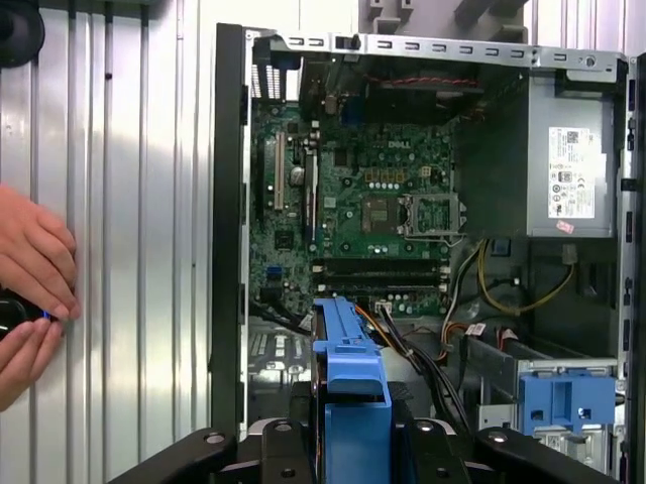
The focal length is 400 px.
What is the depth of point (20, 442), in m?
0.452
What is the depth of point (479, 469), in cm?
10.5
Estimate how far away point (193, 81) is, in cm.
46.8
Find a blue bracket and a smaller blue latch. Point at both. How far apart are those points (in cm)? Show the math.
Blue bracket: pixel (357, 422), depth ≈ 12.7 cm
Smaller blue latch: pixel (575, 398), depth ≈ 32.9 cm
Offset in the image plane ≈ 21.2 cm
Depth offset = 32.9 − 12.7 = 20.2 cm
Total distance = √(offset in the image plane² + depth offset²) = √(21.2² + 20.2²) = 29.3 cm
